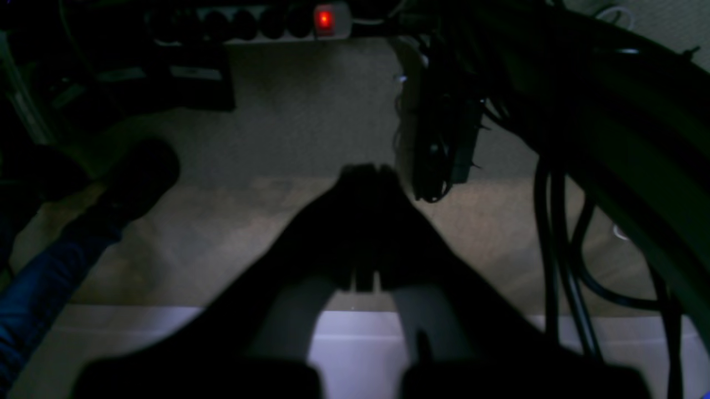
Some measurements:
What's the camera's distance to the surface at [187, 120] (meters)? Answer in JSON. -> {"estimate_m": 0.658}
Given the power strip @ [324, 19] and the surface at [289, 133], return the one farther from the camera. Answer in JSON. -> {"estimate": "surface at [289, 133]"}
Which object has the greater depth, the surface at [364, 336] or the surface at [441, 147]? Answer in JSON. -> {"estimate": "surface at [364, 336]"}
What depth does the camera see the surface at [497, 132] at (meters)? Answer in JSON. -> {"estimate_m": 0.624}
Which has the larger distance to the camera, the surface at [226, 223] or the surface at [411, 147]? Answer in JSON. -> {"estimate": "surface at [226, 223]"}
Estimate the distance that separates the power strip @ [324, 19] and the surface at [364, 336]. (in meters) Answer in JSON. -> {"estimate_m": 0.856}
